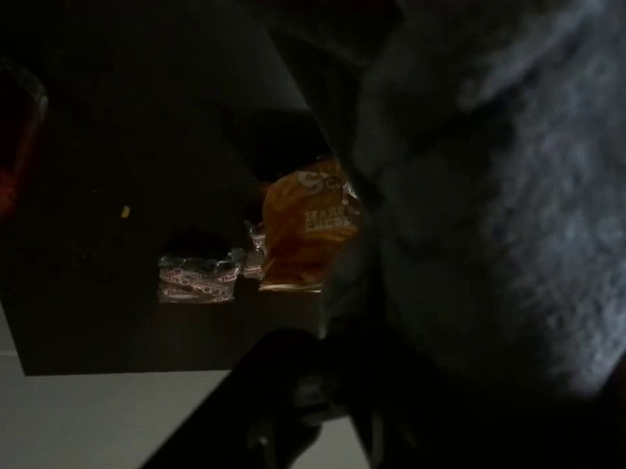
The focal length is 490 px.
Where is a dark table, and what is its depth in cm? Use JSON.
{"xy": [100, 303], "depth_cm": 55.3}
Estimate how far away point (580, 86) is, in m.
0.074
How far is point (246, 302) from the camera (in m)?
0.605
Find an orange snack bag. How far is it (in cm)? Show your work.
Position in the image: (305, 228)
Opposite edges: (308, 291), (313, 163)
Size in pixels = √((313 − 308)² + (291 − 163)²) = 128 px
Real size ≈ 11.7 cm
Depth = focal length × real size / size in pixels = 490 × 11.7 / 128 = 44.8 cm
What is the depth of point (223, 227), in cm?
49.8
